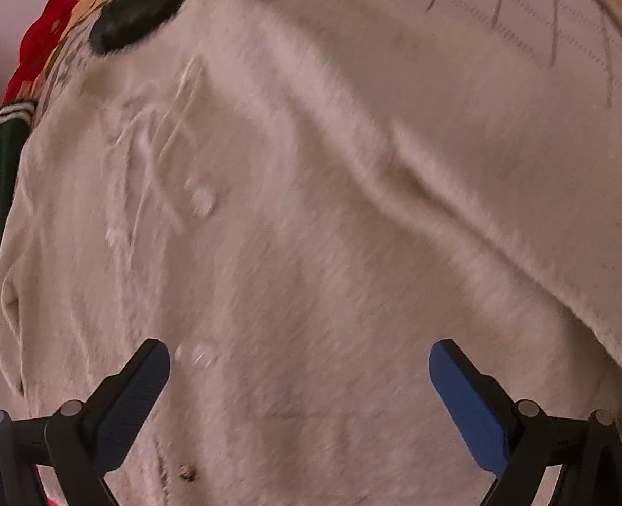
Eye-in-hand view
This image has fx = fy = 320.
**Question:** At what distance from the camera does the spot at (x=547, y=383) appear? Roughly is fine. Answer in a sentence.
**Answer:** Its depth is about 0.13 metres.

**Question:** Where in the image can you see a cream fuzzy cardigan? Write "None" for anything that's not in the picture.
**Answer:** (x=275, y=229)

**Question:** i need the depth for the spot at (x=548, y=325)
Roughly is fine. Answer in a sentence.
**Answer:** The spot at (x=548, y=325) sits about 0.13 metres away.

